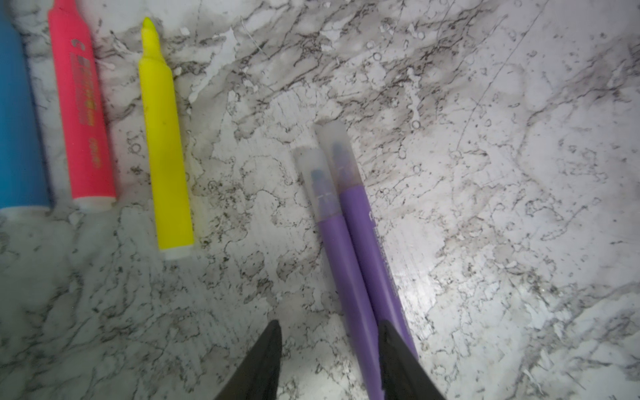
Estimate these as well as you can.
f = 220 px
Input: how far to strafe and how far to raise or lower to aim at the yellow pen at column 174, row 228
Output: 7.6 centimeters to the left and 2.8 centimeters up.
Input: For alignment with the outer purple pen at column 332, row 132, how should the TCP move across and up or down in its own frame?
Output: 0.3 centimeters to the right and 6.3 centimeters up.
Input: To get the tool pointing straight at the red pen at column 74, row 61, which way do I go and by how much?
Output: 13.0 centimeters to the left and 9.7 centimeters up.
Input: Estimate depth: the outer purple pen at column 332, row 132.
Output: Roughly 13.4 centimeters.
